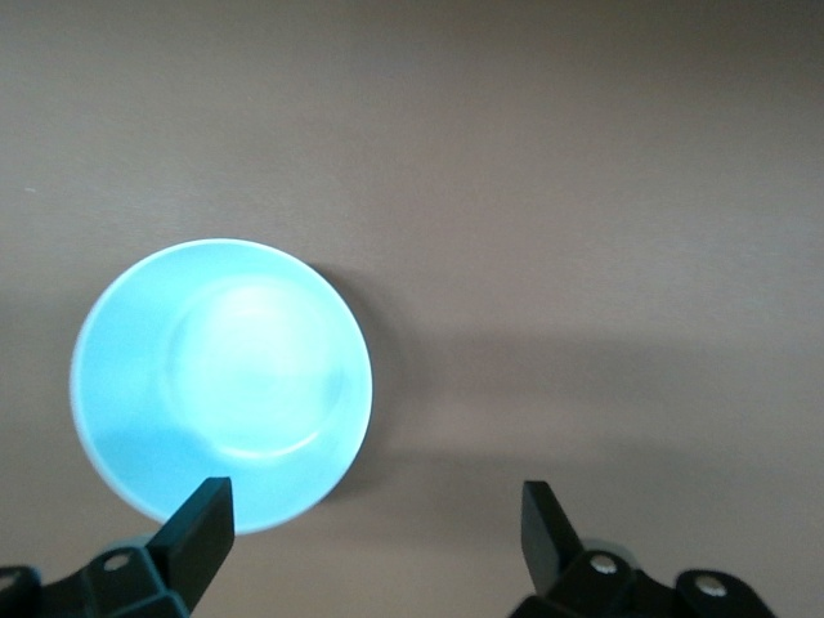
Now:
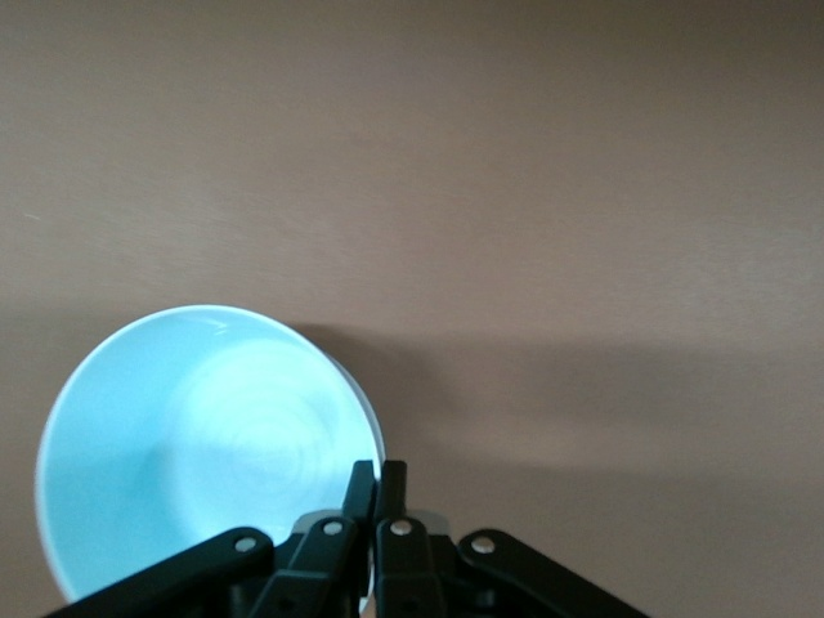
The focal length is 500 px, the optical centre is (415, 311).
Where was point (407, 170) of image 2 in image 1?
[355, 155]
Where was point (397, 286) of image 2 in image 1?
[346, 252]
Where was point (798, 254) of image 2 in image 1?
[675, 229]
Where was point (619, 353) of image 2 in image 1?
[530, 309]
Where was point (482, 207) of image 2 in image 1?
[418, 187]
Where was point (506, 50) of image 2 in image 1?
[439, 55]
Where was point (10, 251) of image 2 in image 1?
[13, 220]
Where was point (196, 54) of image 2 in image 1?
[174, 52]
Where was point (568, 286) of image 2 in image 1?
[488, 253]
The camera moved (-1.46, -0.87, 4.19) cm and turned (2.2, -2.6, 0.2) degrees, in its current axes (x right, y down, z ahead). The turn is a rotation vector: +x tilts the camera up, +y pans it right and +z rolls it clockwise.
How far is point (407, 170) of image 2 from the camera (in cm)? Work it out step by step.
Same point in image 1: (355, 155)
Lens distortion: small
Without the rotation = (355, 155) rotated by (-2.2, 2.6, -0.2) degrees = (378, 177)
Disparity in x = 378 − 407 = -29 px
Pixels from centre = 378 − 415 = -37 px
Depth = (focal length × move right − pixels from centre × move ahead) ÷ disparity = (500 × (-1.46) − (-37) × 4.19) ÷ (-29) = (-730 − (-155.03)) ÷ (-29) = -574.97 ÷ (-29) = 19.8 cm
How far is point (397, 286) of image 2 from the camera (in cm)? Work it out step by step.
Same point in image 1: (346, 252)
Lens distortion: small
Without the rotation = (346, 252) rotated by (-2.2, 2.6, -0.2) degrees = (369, 272)
Disparity in x = 369 − 397 = -28 px
Pixels from centre = 369 − 415 = -46 px
Depth = (focal length × move right − pixels from centre × move ahead) ÷ disparity = (500 × (-1.46) − (-46) × 4.19) ÷ (-28) = (-730 − (-192.74)) ÷ (-28) = -537.26 ÷ (-28) = 19.2 cm
